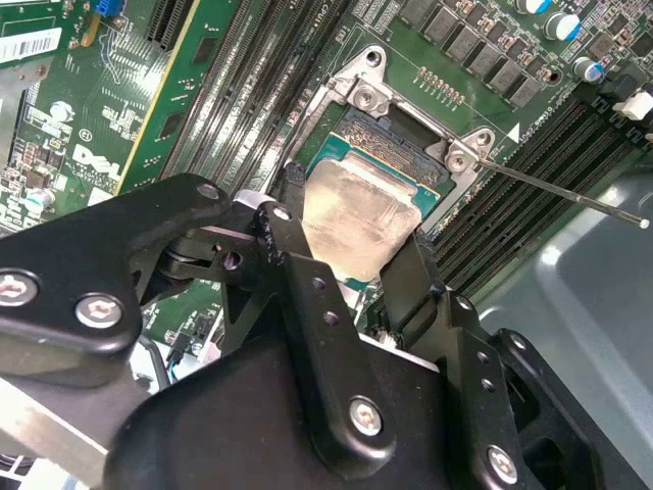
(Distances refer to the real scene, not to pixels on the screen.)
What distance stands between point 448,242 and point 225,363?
0.15 meters

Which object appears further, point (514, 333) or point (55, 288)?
point (514, 333)

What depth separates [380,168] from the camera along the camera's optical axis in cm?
13.8

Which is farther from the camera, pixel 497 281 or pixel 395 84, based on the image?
pixel 497 281

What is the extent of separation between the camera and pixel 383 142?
0.536 ft

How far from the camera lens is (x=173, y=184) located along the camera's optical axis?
100 mm

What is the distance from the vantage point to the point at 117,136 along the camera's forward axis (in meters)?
0.17

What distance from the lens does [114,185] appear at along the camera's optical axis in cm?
17.8

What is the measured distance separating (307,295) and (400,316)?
0.198 ft

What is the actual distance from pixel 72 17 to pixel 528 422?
0.17 meters

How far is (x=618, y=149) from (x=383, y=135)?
0.10m

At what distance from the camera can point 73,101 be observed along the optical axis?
158 millimetres

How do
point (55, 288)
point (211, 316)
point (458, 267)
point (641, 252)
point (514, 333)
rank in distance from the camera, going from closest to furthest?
1. point (55, 288)
2. point (514, 333)
3. point (641, 252)
4. point (458, 267)
5. point (211, 316)

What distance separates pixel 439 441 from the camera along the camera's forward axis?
0.241ft

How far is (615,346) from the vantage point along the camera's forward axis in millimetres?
148

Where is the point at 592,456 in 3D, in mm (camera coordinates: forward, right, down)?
(83, 55, 44)

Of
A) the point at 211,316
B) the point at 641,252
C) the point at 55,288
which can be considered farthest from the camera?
the point at 211,316

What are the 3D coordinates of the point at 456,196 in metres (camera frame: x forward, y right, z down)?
(0.178, 0.058, -0.021)

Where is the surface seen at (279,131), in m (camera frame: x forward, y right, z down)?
(0.162, -0.018, -0.045)

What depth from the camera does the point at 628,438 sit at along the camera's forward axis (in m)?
0.13

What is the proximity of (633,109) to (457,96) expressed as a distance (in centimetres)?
6.0

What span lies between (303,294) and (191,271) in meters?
0.04

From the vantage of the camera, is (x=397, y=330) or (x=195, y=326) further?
(x=195, y=326)
